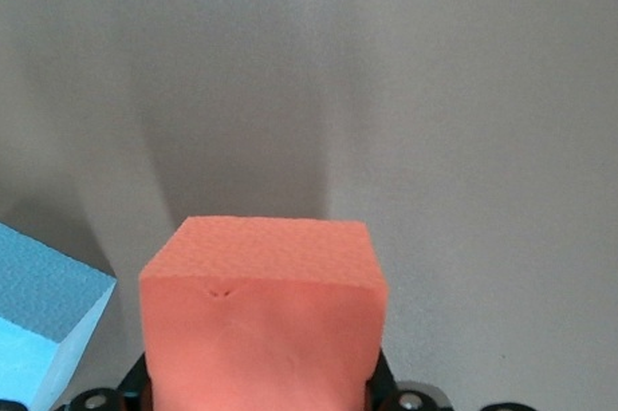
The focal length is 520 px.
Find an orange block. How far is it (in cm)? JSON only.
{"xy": [263, 308], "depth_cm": 12.1}
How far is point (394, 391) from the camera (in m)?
0.120
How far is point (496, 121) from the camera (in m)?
0.222
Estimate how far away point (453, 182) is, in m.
0.227
